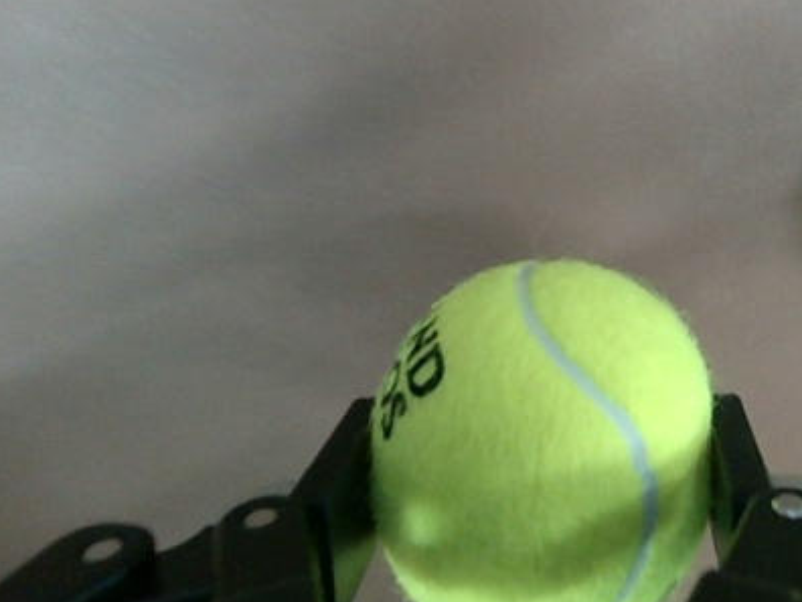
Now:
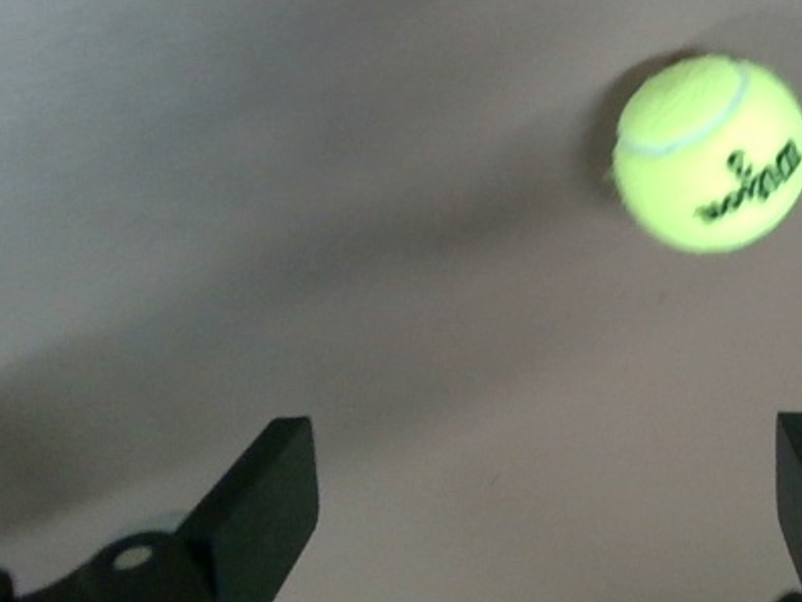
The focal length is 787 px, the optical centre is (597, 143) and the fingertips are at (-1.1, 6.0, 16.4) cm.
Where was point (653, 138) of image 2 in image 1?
out of view
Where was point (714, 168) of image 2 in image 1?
out of view
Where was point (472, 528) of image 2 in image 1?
out of view
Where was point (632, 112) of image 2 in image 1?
out of view
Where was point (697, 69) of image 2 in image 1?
out of view
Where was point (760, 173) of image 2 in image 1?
out of view
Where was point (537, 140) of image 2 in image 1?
[755, 177]
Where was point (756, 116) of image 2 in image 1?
out of view
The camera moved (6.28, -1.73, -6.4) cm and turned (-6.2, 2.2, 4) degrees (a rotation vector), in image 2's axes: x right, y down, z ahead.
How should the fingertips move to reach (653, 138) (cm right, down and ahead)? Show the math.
Match in image 1: out of view, so can't triangulate
Depth ≈ 25.9 cm
Right of the camera = (x - centre x) · depth / focal length = (653 - 597) · 25.9 / 787 = 1.8 cm
Down from the camera = (y - centre y) · depth / focal length = (138 - 143) · 25.9 / 787 = -0.2 cm
Offset = (right, down, depth) - fingertips = (1.8, -0.2, 25.9) - (-1.1, 6.0, 16.4) = (2.9, -6.2, 9.5) cm
If I closed now, would that point be between the fingertips? no
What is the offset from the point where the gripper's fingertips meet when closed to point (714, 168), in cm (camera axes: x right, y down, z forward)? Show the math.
Match in image 1: out of view, so can't triangulate
Depth ≈ 25.0 cm
Right of the camera = (x - centre x) · depth / focal length = (714 - 597) · 25.0 / 787 = 3.7 cm
Down from the camera = (y - centre y) · depth / focal length = (168 - 143) · 25.0 / 787 = 0.8 cm
Offset = (right, down, depth) - fingertips = (3.7, 0.8, 25.0) - (-1.1, 6.0, 16.4) = (4.8, -5.2, 8.6) cm
If I closed now, would that point be between the fingertips? no
